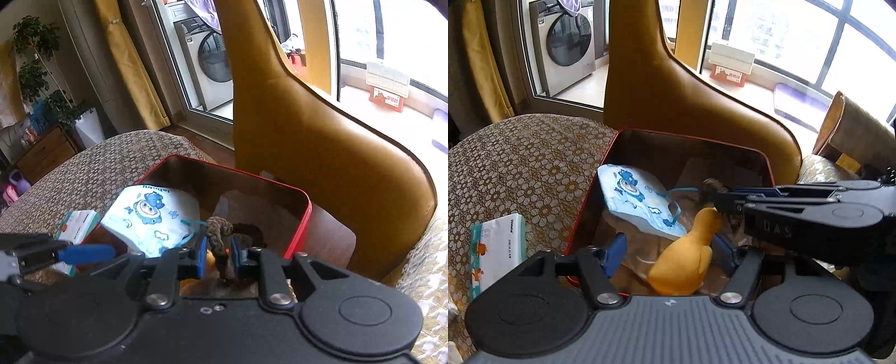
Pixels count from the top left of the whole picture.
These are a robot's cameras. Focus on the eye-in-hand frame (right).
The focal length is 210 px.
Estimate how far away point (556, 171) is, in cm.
27.3
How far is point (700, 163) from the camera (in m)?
0.25
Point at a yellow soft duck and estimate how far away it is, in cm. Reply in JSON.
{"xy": [686, 263], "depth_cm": 16.0}
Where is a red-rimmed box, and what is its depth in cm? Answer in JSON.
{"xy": [746, 160], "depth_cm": 24.5}
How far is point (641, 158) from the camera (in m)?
0.26
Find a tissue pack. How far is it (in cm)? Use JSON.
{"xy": [496, 252], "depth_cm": 16.4}
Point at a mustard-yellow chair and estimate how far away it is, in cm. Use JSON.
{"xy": [672, 98], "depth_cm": 50.6}
